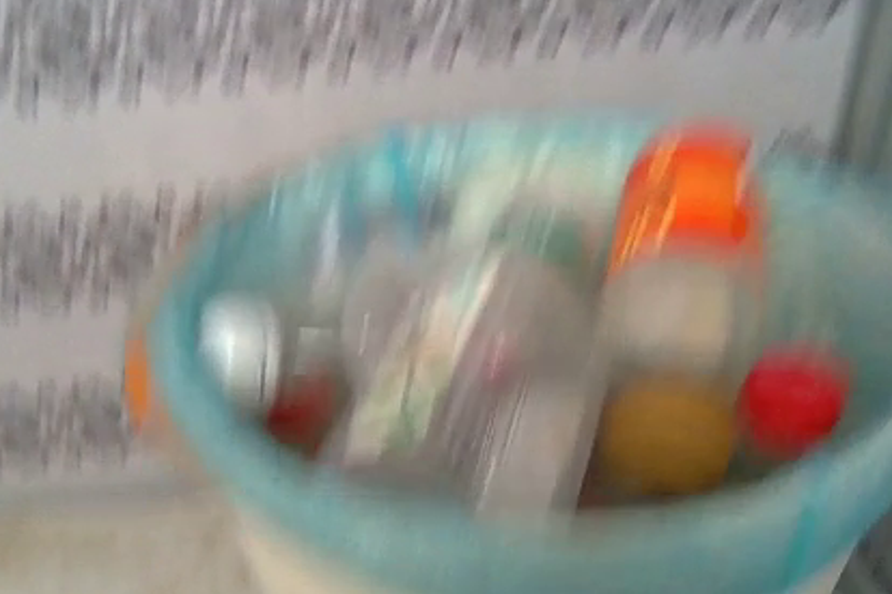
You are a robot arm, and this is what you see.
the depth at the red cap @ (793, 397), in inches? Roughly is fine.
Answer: 10 in
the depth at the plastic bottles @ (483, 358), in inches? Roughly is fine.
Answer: 10 in
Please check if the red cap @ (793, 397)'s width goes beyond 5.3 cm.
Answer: no
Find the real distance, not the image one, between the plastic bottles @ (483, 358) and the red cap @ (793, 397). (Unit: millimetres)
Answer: 96 mm
